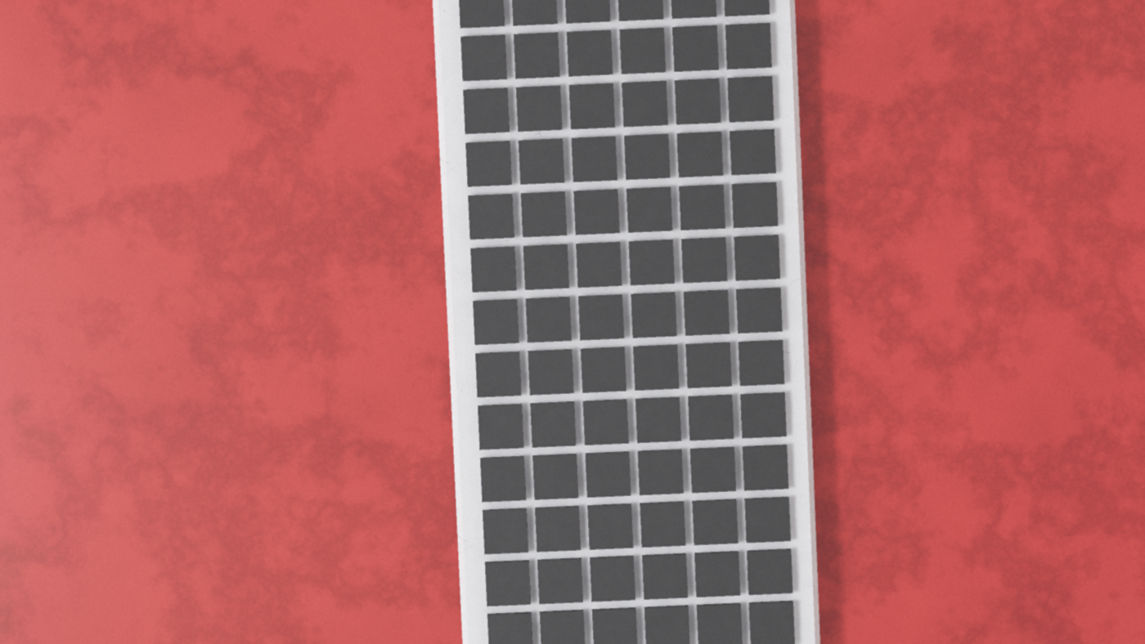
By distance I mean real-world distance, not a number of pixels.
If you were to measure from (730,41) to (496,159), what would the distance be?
0.309 feet

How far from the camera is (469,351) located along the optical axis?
891 mm

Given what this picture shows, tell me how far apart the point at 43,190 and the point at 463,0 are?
0.557 feet

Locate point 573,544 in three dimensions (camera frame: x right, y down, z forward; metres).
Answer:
(0.000, 0.081, 0.892)

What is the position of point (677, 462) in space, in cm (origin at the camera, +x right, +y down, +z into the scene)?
(3.8, 5.1, 89.0)

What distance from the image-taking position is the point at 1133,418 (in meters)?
0.906

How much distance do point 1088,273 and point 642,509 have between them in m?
0.185

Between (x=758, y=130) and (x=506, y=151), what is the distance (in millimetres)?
91

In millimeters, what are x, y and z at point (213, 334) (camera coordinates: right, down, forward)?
(-132, 5, 905)

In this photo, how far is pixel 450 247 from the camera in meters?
0.889

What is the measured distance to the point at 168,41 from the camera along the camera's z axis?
90.0cm

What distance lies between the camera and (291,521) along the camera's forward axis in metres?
0.909

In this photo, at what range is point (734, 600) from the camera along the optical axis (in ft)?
2.938

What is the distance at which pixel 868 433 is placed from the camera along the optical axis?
2.973 feet

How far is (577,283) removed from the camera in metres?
0.887

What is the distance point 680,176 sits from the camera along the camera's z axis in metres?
0.885

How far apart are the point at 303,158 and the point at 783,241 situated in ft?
0.582

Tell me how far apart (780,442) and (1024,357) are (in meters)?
0.096
